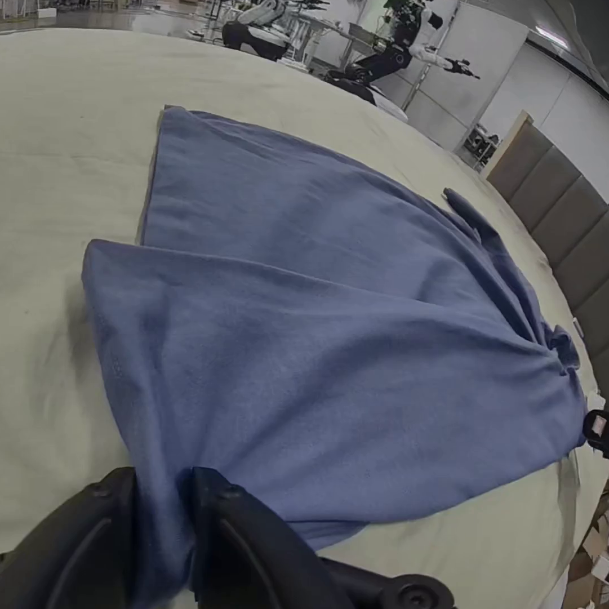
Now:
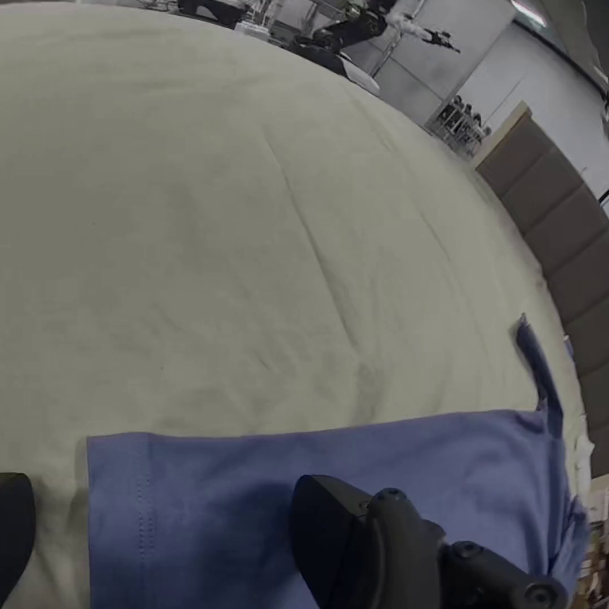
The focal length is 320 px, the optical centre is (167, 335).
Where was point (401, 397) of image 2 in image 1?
[349, 205]
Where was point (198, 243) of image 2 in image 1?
[227, 130]
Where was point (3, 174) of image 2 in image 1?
[130, 99]
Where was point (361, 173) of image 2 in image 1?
[340, 134]
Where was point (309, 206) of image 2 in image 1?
[293, 134]
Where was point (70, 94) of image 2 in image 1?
[158, 79]
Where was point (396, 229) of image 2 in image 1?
[360, 158]
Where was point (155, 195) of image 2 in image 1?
[206, 115]
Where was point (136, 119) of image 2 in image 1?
[196, 92]
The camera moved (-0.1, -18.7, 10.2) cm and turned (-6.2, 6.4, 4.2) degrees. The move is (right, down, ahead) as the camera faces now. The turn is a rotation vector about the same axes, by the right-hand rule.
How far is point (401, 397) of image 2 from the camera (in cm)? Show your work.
Same point in image 1: (349, 205)
Lens distortion: too large to triangulate
Depth ~ 14.2 cm
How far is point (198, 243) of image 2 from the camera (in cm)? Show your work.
Same point in image 1: (227, 130)
Lens distortion: too large to triangulate
Depth ~ 14.7 cm
